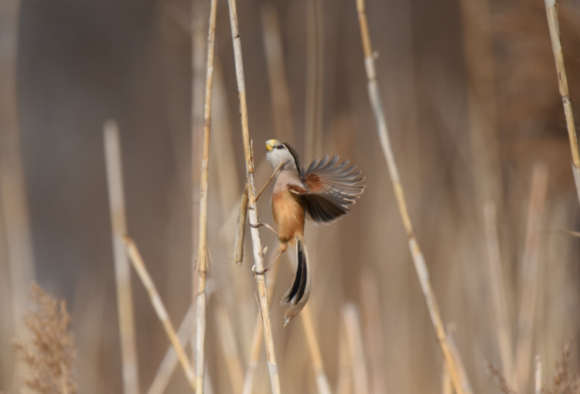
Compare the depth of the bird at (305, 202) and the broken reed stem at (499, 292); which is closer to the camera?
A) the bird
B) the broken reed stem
A

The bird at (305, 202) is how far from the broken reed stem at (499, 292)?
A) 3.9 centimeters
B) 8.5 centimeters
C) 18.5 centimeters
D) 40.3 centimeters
D

